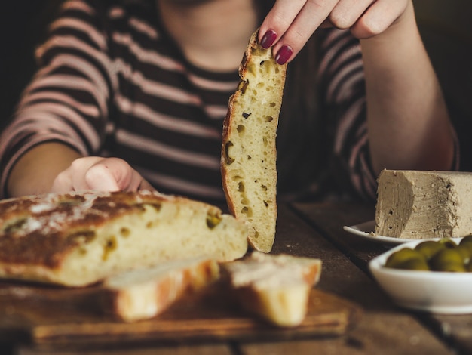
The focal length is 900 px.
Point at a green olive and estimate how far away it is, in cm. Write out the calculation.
Pixel: (403, 257)
Endpoints: (385, 261), (421, 253)
Span in the image = sqrt((421 - 385)**2 + (261 - 253)**2) = 37 px
Actual span ~ 2.4 cm
Distance = focal length * actual span / span in the image = 900 * 2.4 / 37 = 58.4 cm
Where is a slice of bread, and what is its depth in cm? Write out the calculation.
Pixel: (254, 143)
Endpoints: (251, 245), (255, 32)
Span in the image = sqrt((255 - 251)**2 + (245 - 32)**2) = 213 px
Actual span ~ 17.4 cm
Distance = focal length * actual span / span in the image = 900 * 17.4 / 213 = 73.5 cm
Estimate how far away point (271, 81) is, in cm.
74.0
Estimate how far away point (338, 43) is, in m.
1.06
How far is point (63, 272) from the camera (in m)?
0.60
